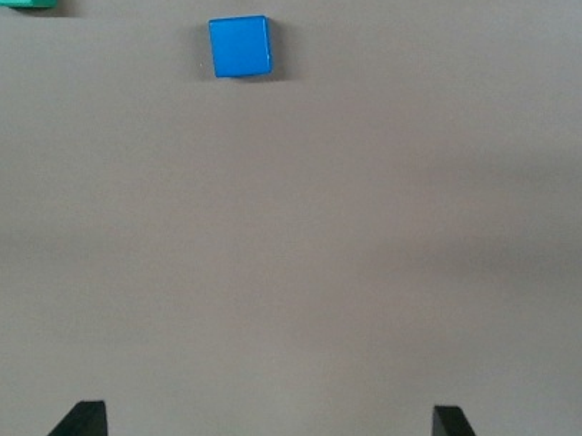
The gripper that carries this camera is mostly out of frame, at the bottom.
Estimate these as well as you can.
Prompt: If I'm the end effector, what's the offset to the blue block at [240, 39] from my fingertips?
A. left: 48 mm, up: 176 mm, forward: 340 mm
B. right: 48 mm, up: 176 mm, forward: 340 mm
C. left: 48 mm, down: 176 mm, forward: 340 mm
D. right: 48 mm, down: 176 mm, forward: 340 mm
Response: A

